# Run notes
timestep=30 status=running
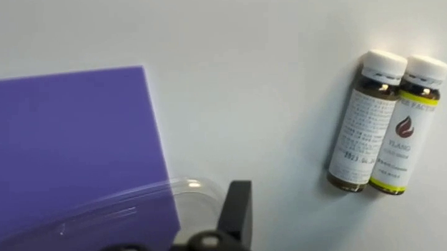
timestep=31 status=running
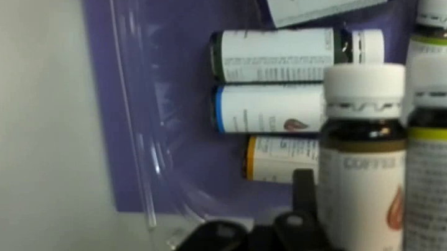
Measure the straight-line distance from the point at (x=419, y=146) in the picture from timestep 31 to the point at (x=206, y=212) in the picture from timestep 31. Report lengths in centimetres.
approximately 17.6 centimeters

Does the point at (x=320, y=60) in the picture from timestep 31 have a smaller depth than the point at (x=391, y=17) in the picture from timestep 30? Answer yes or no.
yes

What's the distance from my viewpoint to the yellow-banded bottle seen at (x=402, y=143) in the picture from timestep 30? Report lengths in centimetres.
approximately 24.2 centimeters

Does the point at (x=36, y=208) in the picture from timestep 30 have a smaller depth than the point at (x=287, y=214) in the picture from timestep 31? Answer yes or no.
no

